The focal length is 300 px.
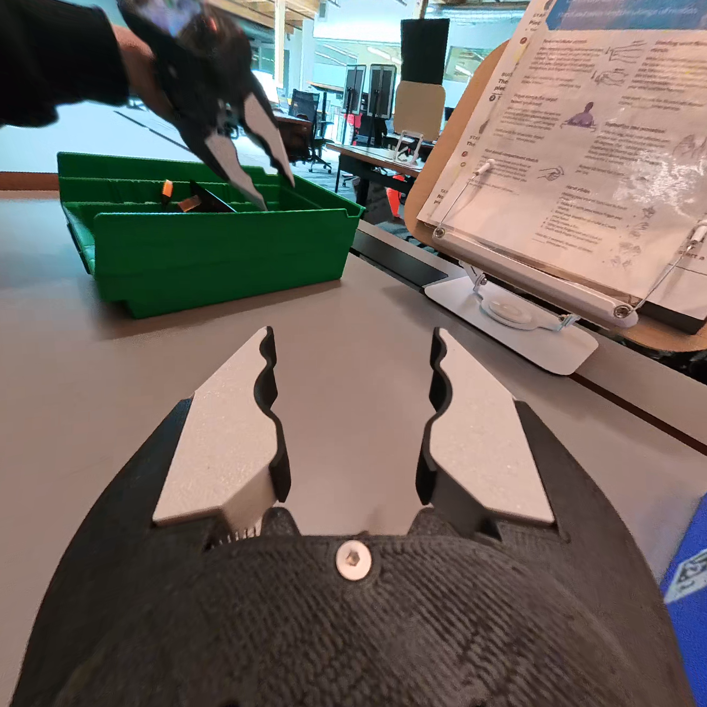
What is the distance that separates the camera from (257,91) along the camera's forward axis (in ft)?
1.01

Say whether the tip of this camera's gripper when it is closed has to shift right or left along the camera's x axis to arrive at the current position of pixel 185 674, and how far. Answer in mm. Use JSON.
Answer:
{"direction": "left", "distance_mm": 22}

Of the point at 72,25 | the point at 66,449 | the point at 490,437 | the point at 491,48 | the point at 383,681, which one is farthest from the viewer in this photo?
the point at 491,48

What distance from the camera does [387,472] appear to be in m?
0.22

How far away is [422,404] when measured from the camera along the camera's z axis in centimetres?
27.5

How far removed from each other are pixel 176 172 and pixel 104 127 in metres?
0.86

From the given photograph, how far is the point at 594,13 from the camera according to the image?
29.1 cm

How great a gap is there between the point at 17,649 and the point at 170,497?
15.0cm

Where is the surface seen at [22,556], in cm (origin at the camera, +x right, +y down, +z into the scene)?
(-16.2, 10.0, 14.6)

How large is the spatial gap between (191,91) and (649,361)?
640 millimetres

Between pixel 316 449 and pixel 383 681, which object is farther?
pixel 316 449

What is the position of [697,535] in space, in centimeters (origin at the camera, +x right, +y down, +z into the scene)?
(23.1, 12.2, 19.9)

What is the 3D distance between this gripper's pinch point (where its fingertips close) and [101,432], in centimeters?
18.9

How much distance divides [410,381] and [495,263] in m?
0.15

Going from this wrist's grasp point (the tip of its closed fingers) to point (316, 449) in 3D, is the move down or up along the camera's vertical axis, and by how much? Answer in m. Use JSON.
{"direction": "down", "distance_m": 0.086}

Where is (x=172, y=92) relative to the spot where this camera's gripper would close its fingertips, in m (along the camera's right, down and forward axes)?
(-0.163, -0.220, 0.114)

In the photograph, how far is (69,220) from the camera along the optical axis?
325 millimetres

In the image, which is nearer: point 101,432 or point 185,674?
point 185,674

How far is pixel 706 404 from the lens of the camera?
36.0cm

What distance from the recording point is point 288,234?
33.1 centimetres

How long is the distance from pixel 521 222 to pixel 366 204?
8.260 feet

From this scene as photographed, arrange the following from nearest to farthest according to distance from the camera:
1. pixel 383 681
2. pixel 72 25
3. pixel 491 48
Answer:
pixel 383 681
pixel 72 25
pixel 491 48

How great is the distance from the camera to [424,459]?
7.2 centimetres

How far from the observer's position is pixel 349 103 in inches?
100.83

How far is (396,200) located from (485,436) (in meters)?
3.86

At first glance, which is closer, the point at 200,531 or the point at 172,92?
the point at 200,531

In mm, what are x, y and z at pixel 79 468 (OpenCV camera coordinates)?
(-166, 70, 180)
